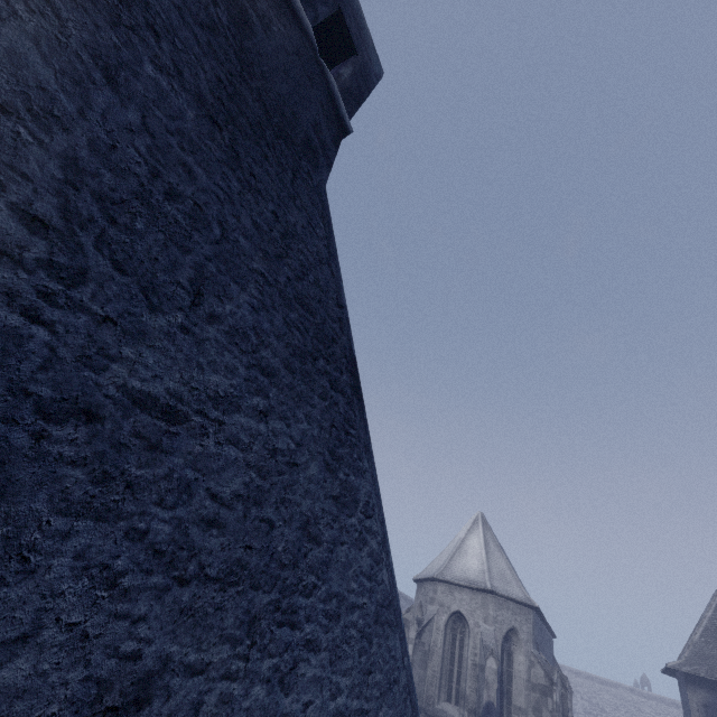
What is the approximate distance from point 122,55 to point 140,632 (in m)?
3.64

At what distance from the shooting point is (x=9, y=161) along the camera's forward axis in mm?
1839

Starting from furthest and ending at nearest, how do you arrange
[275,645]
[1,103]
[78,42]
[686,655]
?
[686,655]
[275,645]
[78,42]
[1,103]

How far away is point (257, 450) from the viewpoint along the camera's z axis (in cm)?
298

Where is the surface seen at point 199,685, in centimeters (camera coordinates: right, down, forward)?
(-105, 216, 237)

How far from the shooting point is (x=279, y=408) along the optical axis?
3242mm

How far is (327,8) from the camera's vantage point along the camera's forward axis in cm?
489

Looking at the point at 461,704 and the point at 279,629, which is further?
the point at 461,704

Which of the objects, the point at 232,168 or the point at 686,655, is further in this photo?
the point at 686,655

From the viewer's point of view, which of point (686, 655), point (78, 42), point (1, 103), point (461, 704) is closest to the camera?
point (1, 103)

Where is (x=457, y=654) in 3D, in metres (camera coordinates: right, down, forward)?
(4.78, 14.27, 17.27)

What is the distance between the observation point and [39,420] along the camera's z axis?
1860mm

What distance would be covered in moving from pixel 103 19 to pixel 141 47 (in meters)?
0.24

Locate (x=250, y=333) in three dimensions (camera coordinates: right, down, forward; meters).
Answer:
(-0.93, -0.22, 3.07)

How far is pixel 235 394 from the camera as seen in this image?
113 inches

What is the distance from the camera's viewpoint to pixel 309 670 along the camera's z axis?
3.17m

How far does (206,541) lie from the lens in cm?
253

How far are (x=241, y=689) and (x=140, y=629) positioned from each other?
104cm

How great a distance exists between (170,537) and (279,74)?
436cm

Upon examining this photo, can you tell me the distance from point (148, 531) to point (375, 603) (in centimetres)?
296

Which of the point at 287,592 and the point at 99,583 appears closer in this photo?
the point at 99,583

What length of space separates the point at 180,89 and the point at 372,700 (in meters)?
6.01

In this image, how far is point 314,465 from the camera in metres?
3.53
